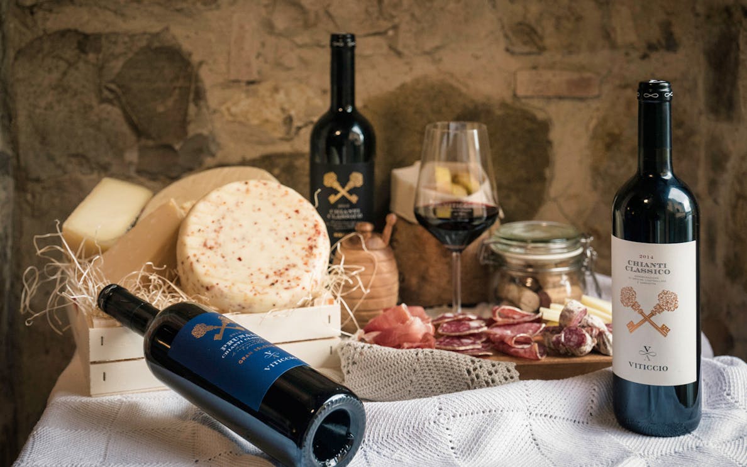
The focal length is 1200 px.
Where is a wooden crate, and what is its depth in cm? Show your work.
Location: (134, 376)
Edges: (80, 358), (338, 329)
Apparent size = sqrt((338 - 80)^2 + (358 - 329)^2) = 260 px
Physical size: about 25.2 cm
Depth = focal length * physical size / apparent size = 1200 * 25.2 / 260 = 116.3 cm
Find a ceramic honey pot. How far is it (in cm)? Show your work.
Location: (368, 273)
Edges: (361, 327), (372, 224)
Apparent size = sqrt((372 - 361)^2 + (327 - 224)^2) = 104 px
Physical size: about 11.3 cm
Depth = focal length * physical size / apparent size = 1200 * 11.3 / 104 = 130.4 cm
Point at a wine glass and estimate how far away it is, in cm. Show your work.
Location: (455, 190)
Edges: (455, 122), (456, 312)
Apparent size = sqrt((456 - 455)^2 + (312 - 122)^2) = 190 px
Physical size: about 20.6 cm
Depth = focal length * physical size / apparent size = 1200 * 20.6 / 190 = 130.1 cm
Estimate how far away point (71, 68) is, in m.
1.514
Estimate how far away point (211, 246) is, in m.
1.200
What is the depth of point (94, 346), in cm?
112.4
